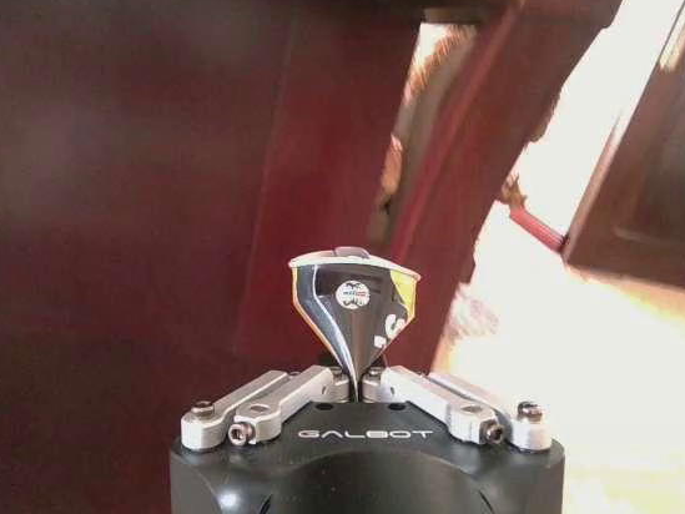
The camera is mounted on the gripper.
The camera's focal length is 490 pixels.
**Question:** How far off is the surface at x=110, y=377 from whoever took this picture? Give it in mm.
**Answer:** about 742 millimetres

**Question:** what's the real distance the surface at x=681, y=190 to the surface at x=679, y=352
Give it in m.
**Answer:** about 0.687 metres

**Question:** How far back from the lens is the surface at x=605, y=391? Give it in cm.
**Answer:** about 114.6 centimetres

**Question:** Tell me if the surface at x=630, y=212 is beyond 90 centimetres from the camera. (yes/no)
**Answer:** yes

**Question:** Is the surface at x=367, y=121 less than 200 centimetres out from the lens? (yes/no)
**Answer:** yes

